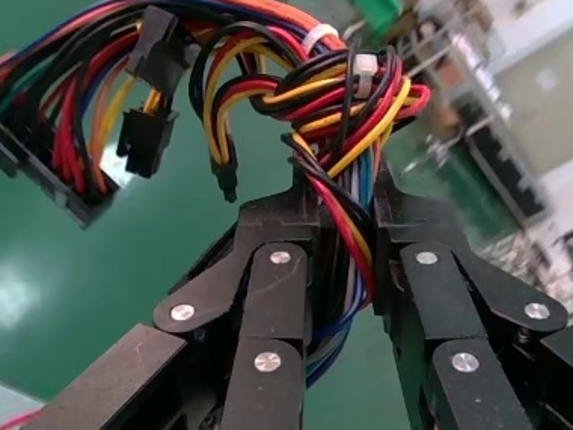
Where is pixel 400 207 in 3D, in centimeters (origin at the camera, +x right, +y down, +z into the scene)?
(2.3, -0.2, 13.2)

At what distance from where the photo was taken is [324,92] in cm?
13.4

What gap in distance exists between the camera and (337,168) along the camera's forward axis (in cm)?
13.2

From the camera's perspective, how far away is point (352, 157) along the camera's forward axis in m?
0.13

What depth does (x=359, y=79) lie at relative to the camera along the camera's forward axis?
5.22 inches

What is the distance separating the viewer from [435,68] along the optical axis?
552.1 centimetres

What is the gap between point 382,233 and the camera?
0.12m

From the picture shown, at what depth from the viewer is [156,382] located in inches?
3.53

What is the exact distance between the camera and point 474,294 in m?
0.11

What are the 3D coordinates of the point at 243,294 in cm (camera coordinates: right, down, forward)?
(-0.7, 1.3, 10.9)

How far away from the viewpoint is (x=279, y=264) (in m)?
0.11
